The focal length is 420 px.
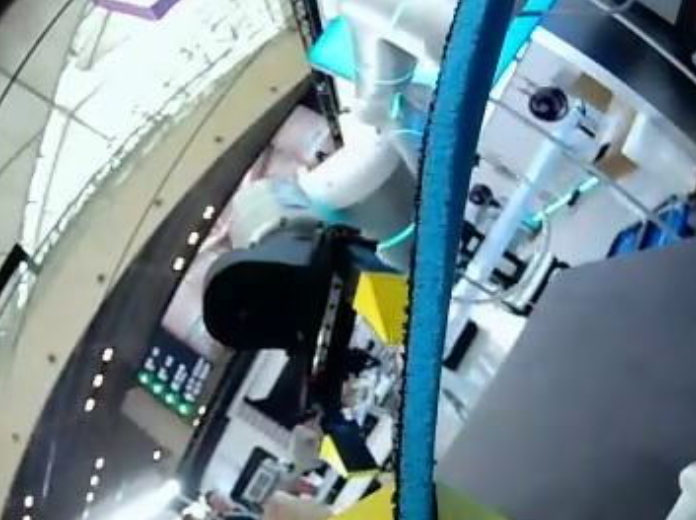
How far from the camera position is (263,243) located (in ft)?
1.15

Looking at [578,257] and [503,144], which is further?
[503,144]

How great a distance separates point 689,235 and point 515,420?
161.7 centimetres

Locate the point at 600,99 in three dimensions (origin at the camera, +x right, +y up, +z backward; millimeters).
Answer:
(1625, 1168, -2307)

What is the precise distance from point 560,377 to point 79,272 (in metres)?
6.67

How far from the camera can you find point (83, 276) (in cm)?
550.2

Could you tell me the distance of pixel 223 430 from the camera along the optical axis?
6.29 meters

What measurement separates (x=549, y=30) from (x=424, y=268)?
1.95m

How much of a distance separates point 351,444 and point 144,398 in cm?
741.1

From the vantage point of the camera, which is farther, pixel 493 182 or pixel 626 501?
pixel 493 182

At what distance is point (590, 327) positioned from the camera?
634mm

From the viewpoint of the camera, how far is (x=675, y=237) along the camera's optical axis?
50.97 inches

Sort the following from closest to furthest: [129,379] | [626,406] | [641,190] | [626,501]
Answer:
[626,501] < [626,406] < [641,190] < [129,379]

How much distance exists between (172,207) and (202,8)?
2933 mm

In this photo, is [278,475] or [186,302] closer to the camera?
[278,475]

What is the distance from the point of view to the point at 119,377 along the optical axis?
6.32 metres

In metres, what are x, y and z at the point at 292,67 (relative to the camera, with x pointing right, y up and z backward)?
(-0.979, 3.113, -6.226)

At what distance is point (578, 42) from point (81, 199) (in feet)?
21.07

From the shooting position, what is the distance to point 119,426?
6097 millimetres

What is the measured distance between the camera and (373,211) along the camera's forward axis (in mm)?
426

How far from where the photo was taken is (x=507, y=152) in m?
4.15

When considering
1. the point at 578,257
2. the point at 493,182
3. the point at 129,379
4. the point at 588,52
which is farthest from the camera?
the point at 129,379

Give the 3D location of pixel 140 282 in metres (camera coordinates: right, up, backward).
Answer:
(-3.322, -0.242, -6.090)
